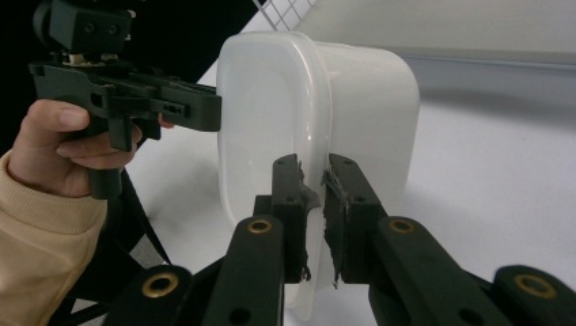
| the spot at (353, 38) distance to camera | 12.3 inches |
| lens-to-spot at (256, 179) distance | 7.1 inches |
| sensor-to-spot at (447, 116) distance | 8.8 inches |
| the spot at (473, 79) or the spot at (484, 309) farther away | the spot at (473, 79) |
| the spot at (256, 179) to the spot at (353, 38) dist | 8.4 inches |
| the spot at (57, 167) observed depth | 9.0 inches |
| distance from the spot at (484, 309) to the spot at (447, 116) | 8.1 inches |
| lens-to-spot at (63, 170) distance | 9.3 inches |
